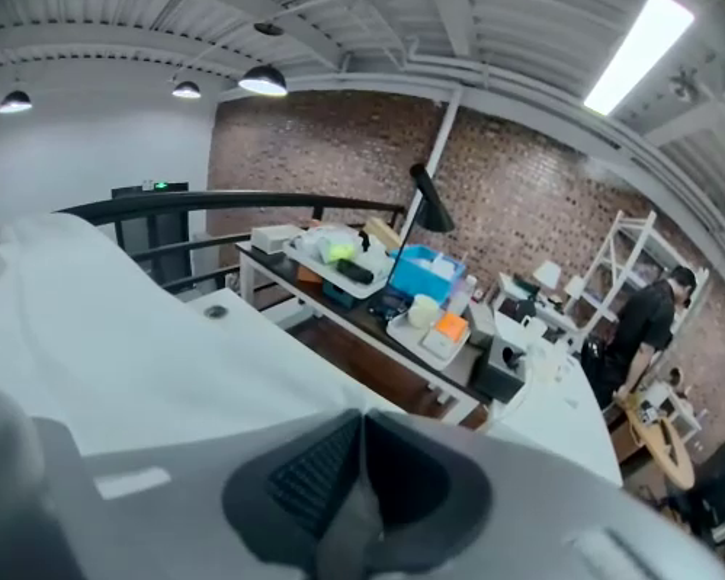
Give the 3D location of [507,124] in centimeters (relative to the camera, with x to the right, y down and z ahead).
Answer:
(158.0, -184.4, 183.5)

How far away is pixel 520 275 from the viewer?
2.191 m

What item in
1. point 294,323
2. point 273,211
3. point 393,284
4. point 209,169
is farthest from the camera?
point 209,169

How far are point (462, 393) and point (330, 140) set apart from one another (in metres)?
3.574

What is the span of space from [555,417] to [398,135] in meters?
3.095

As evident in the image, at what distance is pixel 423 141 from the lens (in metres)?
2.362

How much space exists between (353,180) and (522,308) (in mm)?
2628

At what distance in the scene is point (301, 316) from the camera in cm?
172.9

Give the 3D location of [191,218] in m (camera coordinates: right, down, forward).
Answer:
(-4.741, -2.038, 5.072)

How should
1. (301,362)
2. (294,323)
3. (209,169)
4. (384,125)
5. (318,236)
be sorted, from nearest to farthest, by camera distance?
(301,362) < (318,236) < (294,323) < (384,125) < (209,169)

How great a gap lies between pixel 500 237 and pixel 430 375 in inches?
89.14

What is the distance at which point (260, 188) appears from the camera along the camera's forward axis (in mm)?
3939

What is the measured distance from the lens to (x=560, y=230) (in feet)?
6.107

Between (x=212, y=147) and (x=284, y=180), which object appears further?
(x=212, y=147)

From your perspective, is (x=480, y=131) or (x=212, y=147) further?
(x=212, y=147)

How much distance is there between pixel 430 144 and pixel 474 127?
0.548m

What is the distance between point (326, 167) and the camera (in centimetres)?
311.7

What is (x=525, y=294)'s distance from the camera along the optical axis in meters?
1.704

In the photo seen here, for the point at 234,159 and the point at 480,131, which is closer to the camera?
the point at 480,131

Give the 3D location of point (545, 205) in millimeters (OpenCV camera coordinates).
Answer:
(1955, -933, 1883)

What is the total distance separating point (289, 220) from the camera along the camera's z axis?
12.296ft

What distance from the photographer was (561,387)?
0.656 meters

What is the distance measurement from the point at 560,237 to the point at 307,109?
3.987 metres
